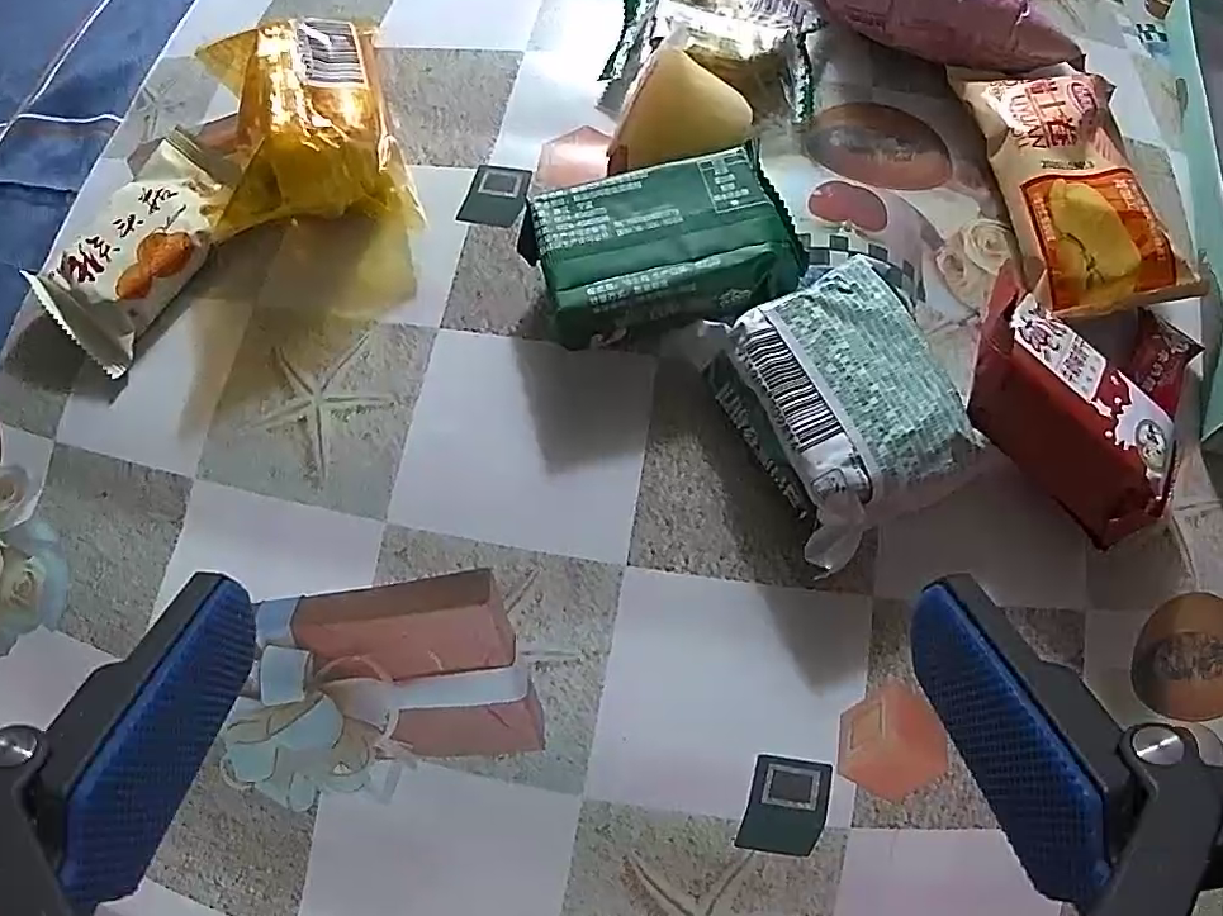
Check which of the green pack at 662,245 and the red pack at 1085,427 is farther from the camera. green pack
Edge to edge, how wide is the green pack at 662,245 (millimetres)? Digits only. 46
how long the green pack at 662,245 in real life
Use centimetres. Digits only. 7.0
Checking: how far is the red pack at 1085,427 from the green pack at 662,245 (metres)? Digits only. 0.122
